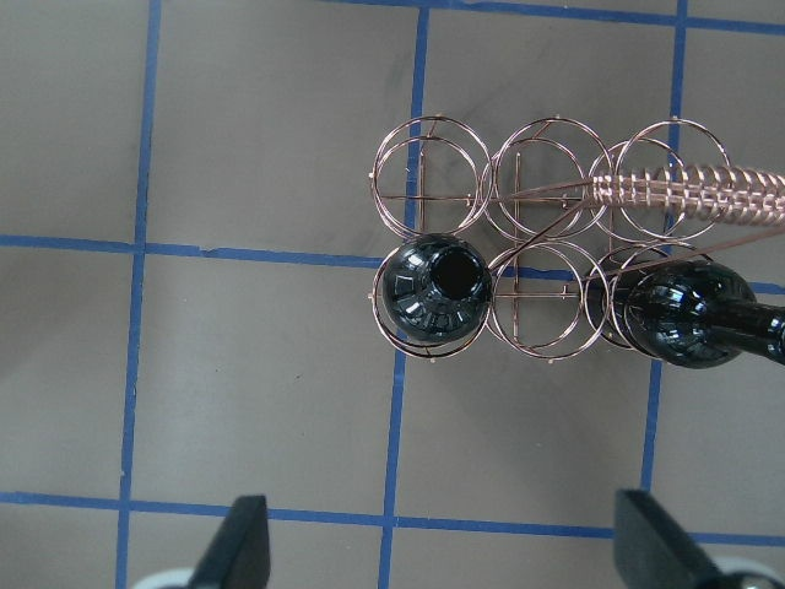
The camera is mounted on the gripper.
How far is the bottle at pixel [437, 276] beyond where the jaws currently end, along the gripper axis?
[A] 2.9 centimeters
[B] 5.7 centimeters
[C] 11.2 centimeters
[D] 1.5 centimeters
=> [C] 11.2 centimeters
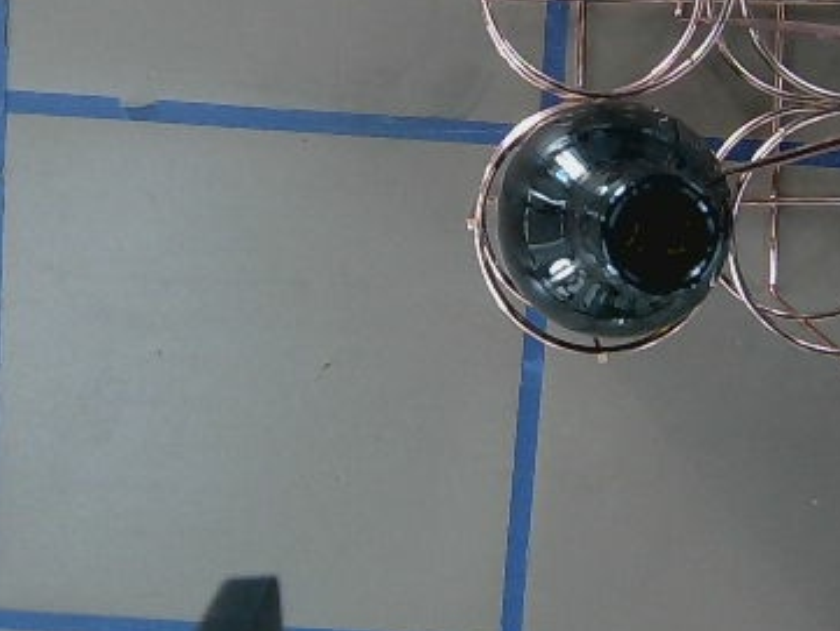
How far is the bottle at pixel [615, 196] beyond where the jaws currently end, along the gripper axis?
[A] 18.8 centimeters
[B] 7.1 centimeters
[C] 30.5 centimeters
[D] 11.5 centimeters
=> [B] 7.1 centimeters
